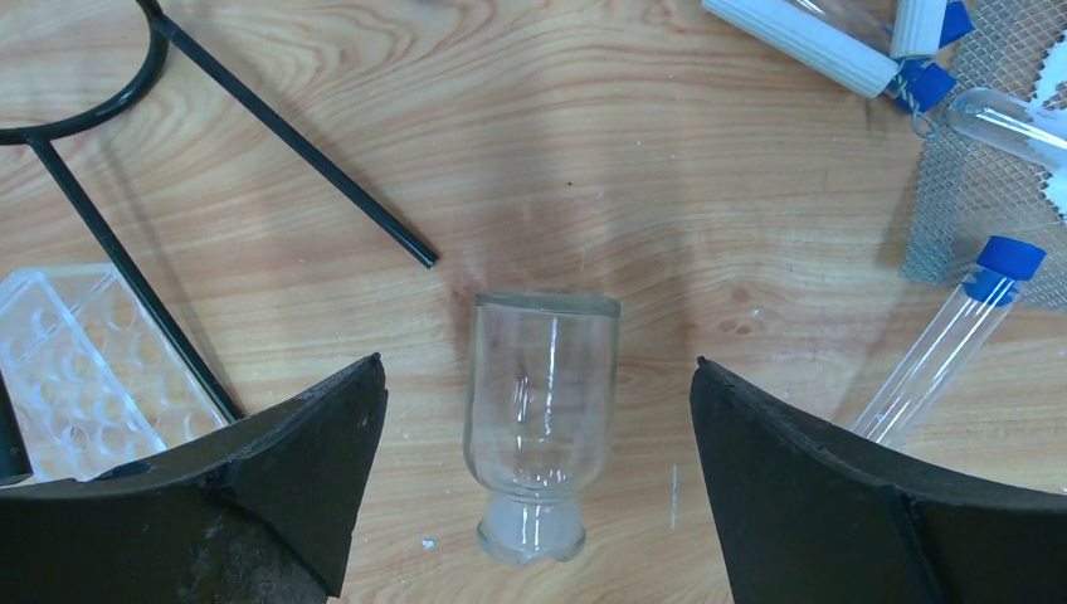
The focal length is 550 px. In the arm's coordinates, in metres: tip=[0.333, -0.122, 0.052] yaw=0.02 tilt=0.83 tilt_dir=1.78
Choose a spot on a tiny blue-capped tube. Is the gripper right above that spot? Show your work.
Tiny blue-capped tube: pixel (983, 298)
Going straight down, the gripper lands at: (539, 369)
Gap right in the image ≈ 0.118 m
Gap up in the image ≈ 0.023 m
Image right, in the arm's axes = (cos(yaw), sin(yaw)) = (cos(0.02), sin(0.02)) = (1.000, 0.020)
Image up, in the arm's axes = (-sin(yaw), cos(yaw)) = (-0.020, 1.000)
Move = gap right × image right + gap up × image up = 0.118 × (1.000, 0.020) + 0.023 × (-0.020, 1.000) = (0.118, 0.025) m
Goal = tip + move = (0.333, -0.122) + (0.118, 0.025) = (0.451, -0.097) m
Length of the move = √(0.118² + 0.025²) = 0.121 m
Lined up (within 0.02 m)? 0.121 ≥ 0.02, so no
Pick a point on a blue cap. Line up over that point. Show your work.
Blue cap: pixel (1009, 257)
Going straight down, the gripper lands at: (539, 369)
Gap right in the image ≈ 0.123 m
Gap up in the image ≈ 0.034 m
Image right, in the arm's axes = (cos(yaw), sin(yaw)) = (cos(0.02), sin(0.02)) = (1.000, 0.020)
Image up, in the arm's axes = (-sin(yaw), cos(yaw)) = (-0.020, 1.000)
Move = gap right × image right + gap up × image up = 0.123 × (1.000, 0.020) + 0.034 × (-0.020, 1.000) = (0.122, 0.036) m
Goal = tip + move = (0.333, -0.122) + (0.122, 0.036) = (0.455, -0.086) m
Length of the move = √(0.122² + 0.036²) = 0.127 m
Lined up before the move (within 0.02 m)? 0.127 ≥ 0.02, so no
